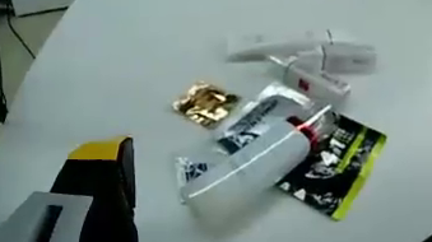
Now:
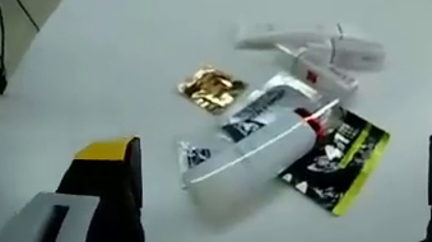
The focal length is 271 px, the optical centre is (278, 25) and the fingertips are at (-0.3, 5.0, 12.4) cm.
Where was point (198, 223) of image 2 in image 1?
[197, 235]
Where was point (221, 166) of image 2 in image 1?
[217, 179]
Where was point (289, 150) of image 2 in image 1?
[284, 159]
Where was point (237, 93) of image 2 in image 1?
[231, 106]
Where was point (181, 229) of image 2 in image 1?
out of view
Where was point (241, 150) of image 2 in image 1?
[236, 162]
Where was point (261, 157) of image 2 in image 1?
[255, 168]
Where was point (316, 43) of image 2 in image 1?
[307, 51]
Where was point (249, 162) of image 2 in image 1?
[243, 173]
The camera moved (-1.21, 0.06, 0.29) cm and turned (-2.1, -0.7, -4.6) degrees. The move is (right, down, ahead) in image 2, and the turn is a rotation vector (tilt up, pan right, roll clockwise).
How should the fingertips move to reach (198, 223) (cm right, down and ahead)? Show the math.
In image 1: (197, 235)
Lens distortion: too large to triangulate
Depth ≈ 17.1 cm
Right of the camera ≈ -6.6 cm
Down from the camera ≈ 16.3 cm
Offset = (right, down, depth) − fingertips = (-6.6, 16.3, 17.1) − (-0.3, 5.0, 12.4) = (-6.3, 11.3, 4.7) cm
Between the fingers? no
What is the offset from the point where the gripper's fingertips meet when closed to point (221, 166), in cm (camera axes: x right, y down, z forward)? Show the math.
In image 1: (217, 179)
Lens distortion: too large to triangulate
Depth ≈ 19.2 cm
Right of the camera ≈ -4.6 cm
Down from the camera ≈ 11.3 cm
Offset = (right, down, depth) − fingertips = (-4.6, 11.3, 19.2) − (-0.3, 5.0, 12.4) = (-4.3, 6.3, 6.8) cm
Between the fingers? no
